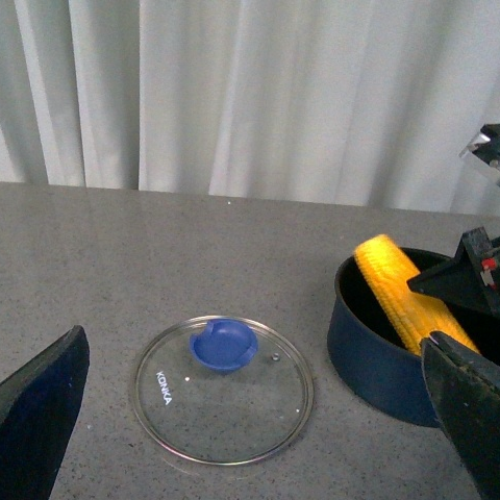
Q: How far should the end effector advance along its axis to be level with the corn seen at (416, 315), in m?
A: 0.205 meters
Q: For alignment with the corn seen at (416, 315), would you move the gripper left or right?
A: right
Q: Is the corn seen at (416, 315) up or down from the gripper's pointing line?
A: down
